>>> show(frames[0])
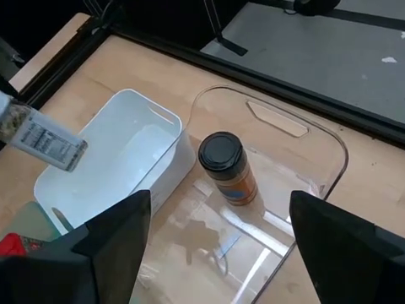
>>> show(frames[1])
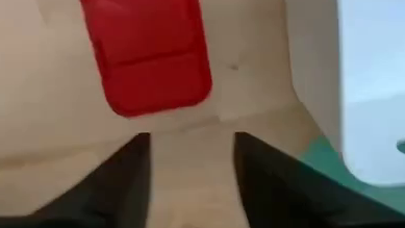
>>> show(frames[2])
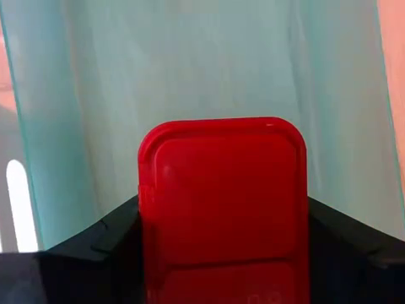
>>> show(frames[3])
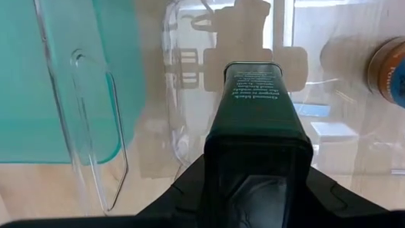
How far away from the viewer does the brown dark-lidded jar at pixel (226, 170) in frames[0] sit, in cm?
26 cm
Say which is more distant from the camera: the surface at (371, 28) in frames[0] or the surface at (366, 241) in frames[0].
The surface at (371, 28) in frames[0]
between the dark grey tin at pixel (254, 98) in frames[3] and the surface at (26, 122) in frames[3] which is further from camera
The surface at (26, 122) in frames[3]
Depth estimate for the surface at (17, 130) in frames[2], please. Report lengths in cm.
19 cm
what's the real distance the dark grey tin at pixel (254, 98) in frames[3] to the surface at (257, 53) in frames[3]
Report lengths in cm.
10 cm
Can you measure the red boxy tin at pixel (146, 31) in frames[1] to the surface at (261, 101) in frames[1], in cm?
13 cm
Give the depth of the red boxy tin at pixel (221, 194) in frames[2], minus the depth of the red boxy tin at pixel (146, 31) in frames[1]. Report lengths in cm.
-6 cm
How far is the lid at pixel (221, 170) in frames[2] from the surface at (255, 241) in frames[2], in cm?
2 cm
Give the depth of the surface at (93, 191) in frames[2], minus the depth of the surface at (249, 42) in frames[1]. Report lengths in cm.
-3 cm
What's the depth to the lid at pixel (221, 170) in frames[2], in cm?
7 cm
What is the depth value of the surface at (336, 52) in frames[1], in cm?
15 cm
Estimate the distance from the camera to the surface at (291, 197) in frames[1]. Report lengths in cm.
7 cm
